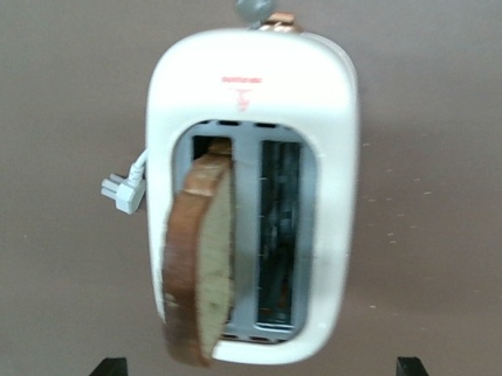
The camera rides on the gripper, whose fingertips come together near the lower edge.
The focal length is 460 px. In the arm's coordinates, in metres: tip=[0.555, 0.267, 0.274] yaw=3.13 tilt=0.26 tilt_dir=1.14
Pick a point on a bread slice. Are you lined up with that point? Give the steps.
Bread slice: at (197, 271)
Going straight down, the gripper lands at: (297, 231)
Offset right in the image ≈ -0.041 m
Offset up in the image ≈ 0.009 m, ignoring height (the point only appears below the landing spot because of the viewpoint)
Image right, in the arm's axes = (cos(yaw), sin(yaw)) = (cos(3.13), sin(3.13)) = (-1.000, 0.012)
Image up, in the arm's axes = (-sin(yaw), cos(yaw)) = (-0.012, -1.000)
Move = offset right × image right + offset up × image up = -0.041 × (-1.000, 0.012) + 0.009 × (-0.012, -1.000) = (0.041, -0.009) m
Target = tip + move = (0.555, 0.267) + (0.041, -0.009) = (0.596, 0.258) m
Length of the move = √(0.041² + (-0.009)²) = 0.042 m
Lined up (within 0.02 m)? 0.042 ≥ 0.02, so no
